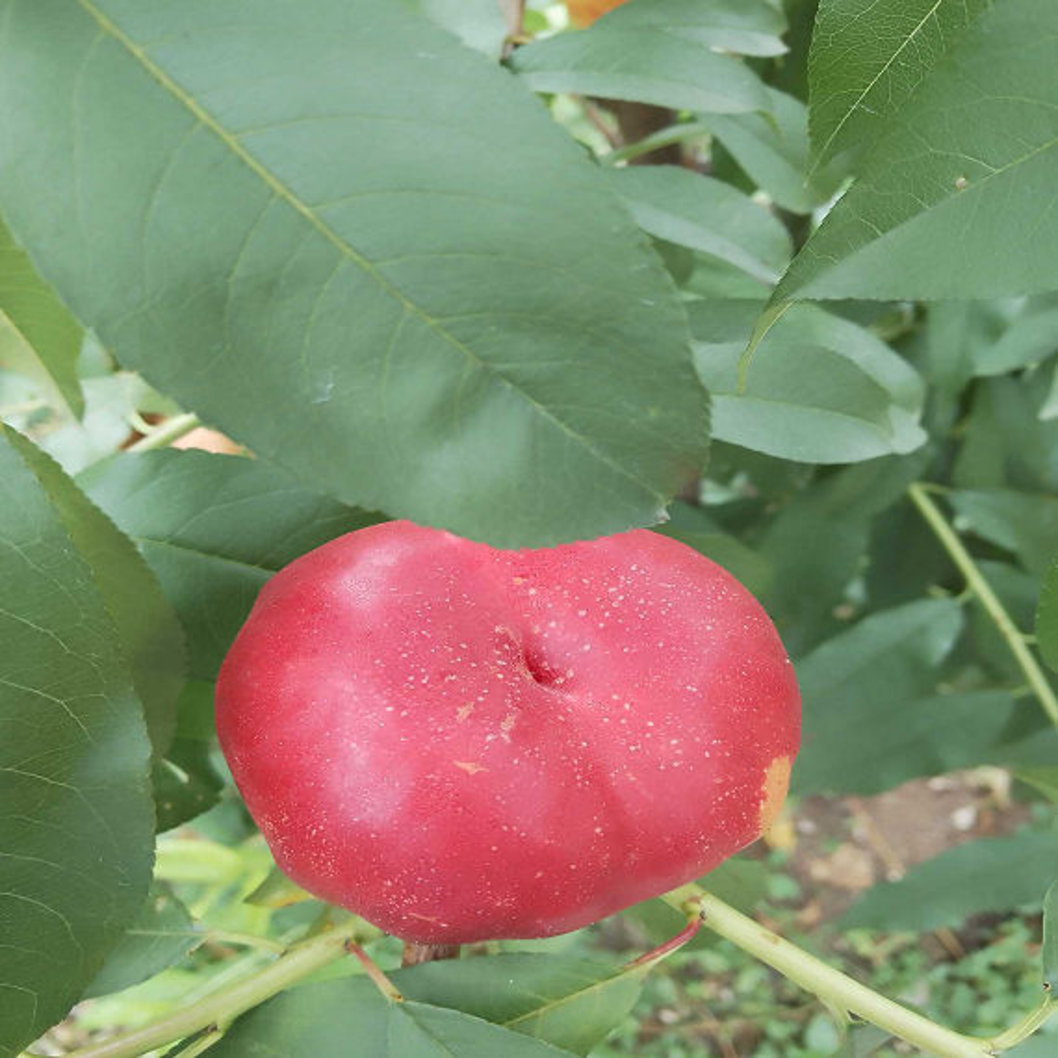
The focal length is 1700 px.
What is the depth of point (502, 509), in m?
0.177
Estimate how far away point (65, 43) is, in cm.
17.3
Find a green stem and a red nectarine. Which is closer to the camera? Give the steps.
Green stem: at (656, 141), depth: about 33.1 cm
Red nectarine: at (507, 728), depth: about 20.2 cm
Comparison: 20.2 < 33.1
Closer to the camera: red nectarine
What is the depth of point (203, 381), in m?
0.173
